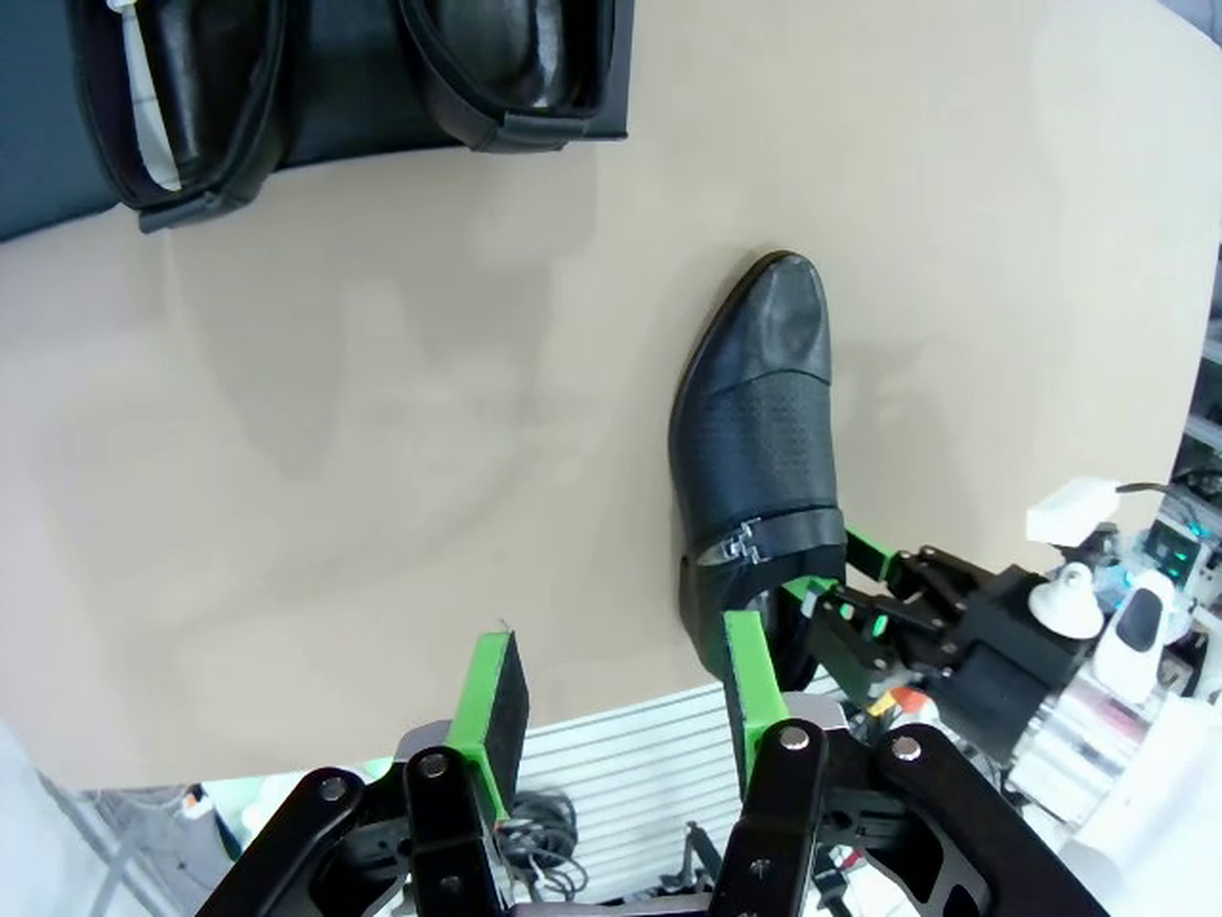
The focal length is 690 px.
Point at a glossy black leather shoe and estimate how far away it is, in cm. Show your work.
Location: (753, 467)
Opposite edges: (742, 280), (766, 630)
Size in pixels = √((766 - 742)² + (630 - 280)²) = 351 px
True size ≈ 20.2 cm
Distance from the camera = focal length · true size / size in pixels = 690 · 20.2 / 351 = 39.7 cm
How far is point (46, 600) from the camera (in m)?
0.328
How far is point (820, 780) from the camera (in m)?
0.089
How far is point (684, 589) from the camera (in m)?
0.449
